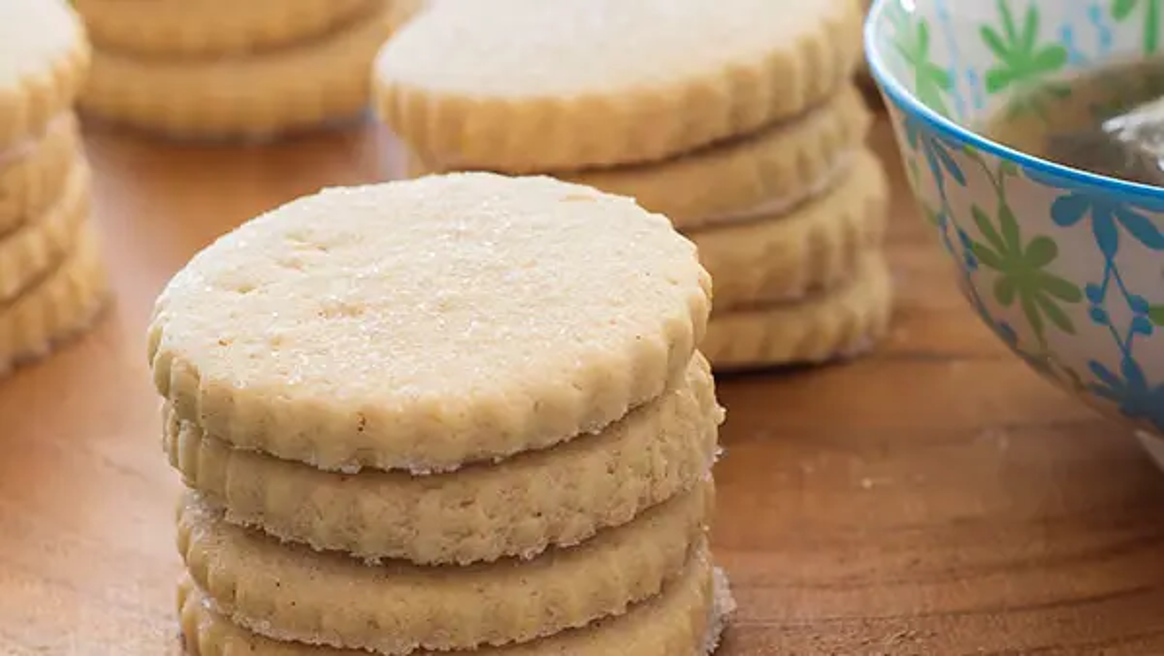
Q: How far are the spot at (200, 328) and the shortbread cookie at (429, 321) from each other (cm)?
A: I get 2.6 centimeters.
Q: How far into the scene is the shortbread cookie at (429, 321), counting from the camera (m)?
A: The depth is 0.299 meters.
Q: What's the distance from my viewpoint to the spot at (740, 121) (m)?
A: The depth is 0.367 meters.
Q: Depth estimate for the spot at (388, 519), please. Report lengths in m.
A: Looks like 0.289 meters.
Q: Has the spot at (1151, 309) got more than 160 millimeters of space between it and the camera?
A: yes
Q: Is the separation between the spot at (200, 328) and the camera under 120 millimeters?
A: no
